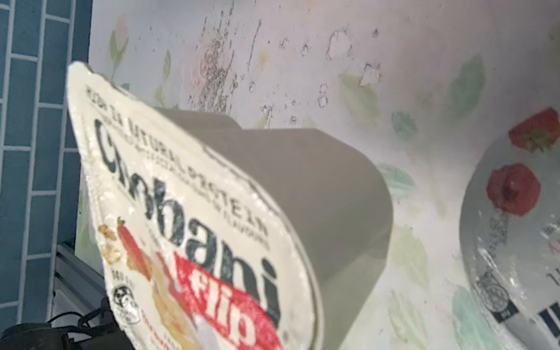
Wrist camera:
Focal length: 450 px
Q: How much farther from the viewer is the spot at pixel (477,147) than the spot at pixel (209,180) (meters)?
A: 0.141 m farther.
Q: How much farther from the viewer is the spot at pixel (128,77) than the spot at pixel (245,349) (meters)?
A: 0.437 m farther.
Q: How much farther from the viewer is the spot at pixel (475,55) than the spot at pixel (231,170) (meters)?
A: 0.145 m farther.
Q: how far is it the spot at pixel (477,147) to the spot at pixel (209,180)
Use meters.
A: Around 0.183 m.
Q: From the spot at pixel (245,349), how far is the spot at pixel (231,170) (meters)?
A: Roughly 0.040 m in a straight line.
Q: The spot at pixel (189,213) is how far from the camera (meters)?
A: Its depth is about 0.099 m.
